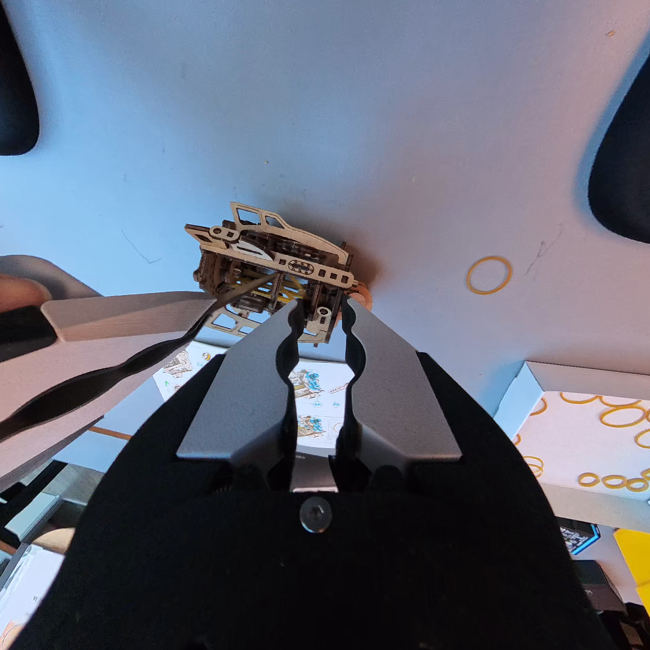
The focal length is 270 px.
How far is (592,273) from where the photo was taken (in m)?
0.17

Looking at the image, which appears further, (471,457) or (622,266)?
(622,266)

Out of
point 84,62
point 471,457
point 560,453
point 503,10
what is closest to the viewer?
point 471,457

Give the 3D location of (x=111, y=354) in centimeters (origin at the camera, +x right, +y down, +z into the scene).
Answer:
(-7.5, 1.0, 9.6)

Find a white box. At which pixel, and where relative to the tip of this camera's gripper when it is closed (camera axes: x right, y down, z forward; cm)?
(527, 390), offset (15.8, 6.5, 5.9)

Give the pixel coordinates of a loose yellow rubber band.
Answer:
(489, 274)

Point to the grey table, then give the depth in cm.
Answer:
(351, 123), 15.5 cm

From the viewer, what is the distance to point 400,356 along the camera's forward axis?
93 mm

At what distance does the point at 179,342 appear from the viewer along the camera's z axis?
0.12 m

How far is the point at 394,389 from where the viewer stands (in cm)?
8.1

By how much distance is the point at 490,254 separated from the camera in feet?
0.59

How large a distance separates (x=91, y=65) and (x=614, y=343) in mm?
389

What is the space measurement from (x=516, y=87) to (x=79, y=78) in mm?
249

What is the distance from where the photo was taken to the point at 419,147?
6.13 inches

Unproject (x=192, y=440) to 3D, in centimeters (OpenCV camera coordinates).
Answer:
(-3.3, 2.9, 6.7)

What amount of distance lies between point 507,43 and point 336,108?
0.08 m

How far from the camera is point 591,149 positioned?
0.14 meters

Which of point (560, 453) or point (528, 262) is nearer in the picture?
point (528, 262)

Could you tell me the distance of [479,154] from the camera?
0.15 metres

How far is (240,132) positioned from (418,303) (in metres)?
0.17

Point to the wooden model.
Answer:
[278,260]
